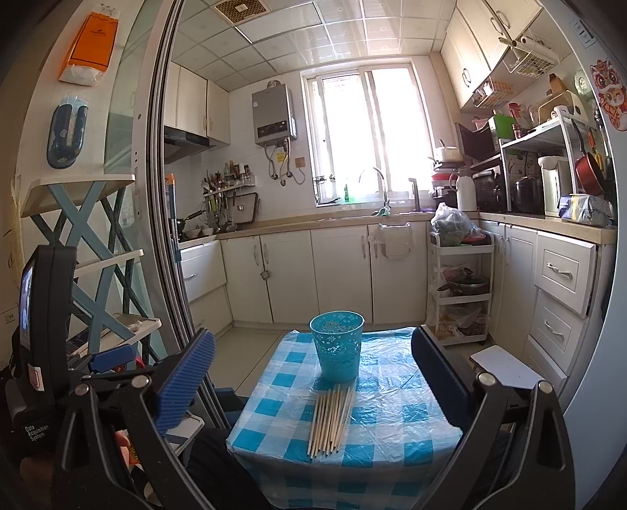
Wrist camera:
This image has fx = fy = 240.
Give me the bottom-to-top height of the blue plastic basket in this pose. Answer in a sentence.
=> The blue plastic basket stands 0.152 m high.
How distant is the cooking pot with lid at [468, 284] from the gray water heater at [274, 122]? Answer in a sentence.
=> Taking depth into account, the gray water heater at [274, 122] and the cooking pot with lid at [468, 284] are 1.897 m apart.
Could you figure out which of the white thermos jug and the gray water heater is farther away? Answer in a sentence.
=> Of the white thermos jug and the gray water heater, the one with the larger depth is the gray water heater.
